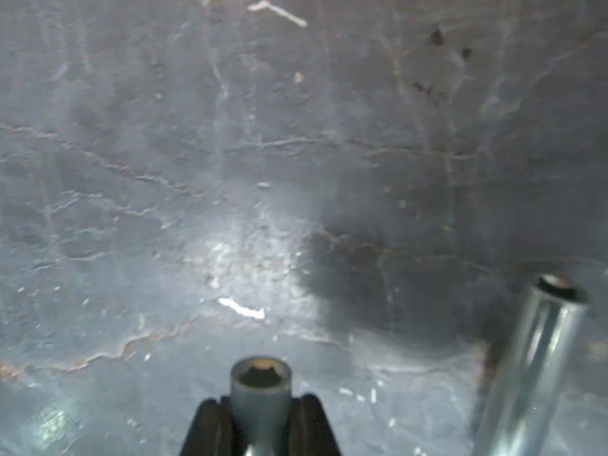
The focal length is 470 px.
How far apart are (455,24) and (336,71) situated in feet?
0.086

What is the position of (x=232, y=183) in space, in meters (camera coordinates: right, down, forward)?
(-0.019, -0.011, 0.121)

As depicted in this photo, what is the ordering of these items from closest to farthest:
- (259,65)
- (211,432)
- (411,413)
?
1. (211,432)
2. (259,65)
3. (411,413)

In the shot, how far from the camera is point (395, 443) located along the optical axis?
0.437ft

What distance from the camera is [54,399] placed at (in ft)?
0.551

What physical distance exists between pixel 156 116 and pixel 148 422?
0.309 ft

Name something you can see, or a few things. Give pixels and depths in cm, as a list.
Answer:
- bench [109, 86]: 12.1 cm
- slim socket [260, 378]: 9.1 cm

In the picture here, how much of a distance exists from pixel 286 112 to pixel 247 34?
2.0 centimetres

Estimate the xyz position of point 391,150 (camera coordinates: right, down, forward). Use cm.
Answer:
(1.9, -1.7, 10.8)

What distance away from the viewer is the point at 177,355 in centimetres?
14.5

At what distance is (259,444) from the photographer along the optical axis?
8.6 cm

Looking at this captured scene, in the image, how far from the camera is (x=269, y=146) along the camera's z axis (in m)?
0.115

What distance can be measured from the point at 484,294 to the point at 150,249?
0.289 ft

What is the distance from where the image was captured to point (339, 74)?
0.105m

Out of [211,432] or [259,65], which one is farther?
[259,65]

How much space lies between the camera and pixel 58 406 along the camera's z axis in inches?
6.61

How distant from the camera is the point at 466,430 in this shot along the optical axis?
0.126 metres

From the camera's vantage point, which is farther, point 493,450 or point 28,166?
point 28,166
